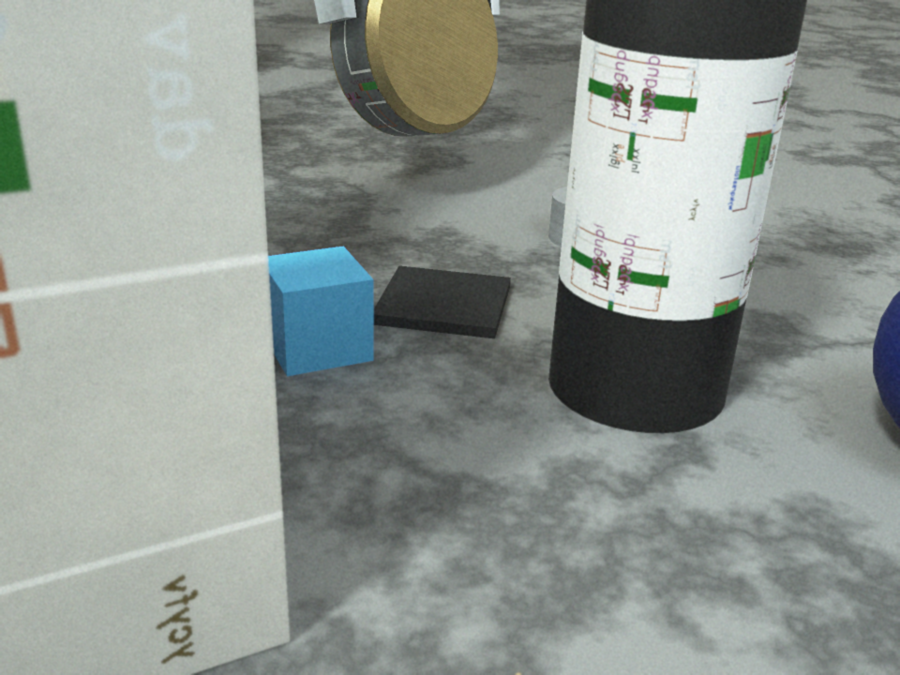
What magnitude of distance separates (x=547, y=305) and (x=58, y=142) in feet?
0.828

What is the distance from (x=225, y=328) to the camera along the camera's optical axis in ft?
0.558

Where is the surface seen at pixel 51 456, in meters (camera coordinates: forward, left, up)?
(0.165, 0.070, -0.021)

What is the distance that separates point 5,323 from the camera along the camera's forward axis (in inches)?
5.96

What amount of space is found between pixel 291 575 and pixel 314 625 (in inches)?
0.73

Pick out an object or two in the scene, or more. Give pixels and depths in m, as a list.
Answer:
- block (321, 310): 0.312 m

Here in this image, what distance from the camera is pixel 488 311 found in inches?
14.07

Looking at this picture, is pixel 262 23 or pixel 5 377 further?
pixel 262 23

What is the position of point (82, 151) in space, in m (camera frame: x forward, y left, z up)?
(0.146, 0.057, 0.029)

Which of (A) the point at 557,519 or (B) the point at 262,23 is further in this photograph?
(B) the point at 262,23

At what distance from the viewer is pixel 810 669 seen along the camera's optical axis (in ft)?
0.692

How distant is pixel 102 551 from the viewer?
0.179 m

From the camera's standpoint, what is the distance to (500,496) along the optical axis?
263 millimetres

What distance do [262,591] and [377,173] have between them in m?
0.347

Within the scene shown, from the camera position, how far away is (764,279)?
0.406 meters

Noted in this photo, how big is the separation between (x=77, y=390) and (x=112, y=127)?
0.047m

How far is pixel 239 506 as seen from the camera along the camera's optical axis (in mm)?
189

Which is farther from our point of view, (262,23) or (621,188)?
(262,23)
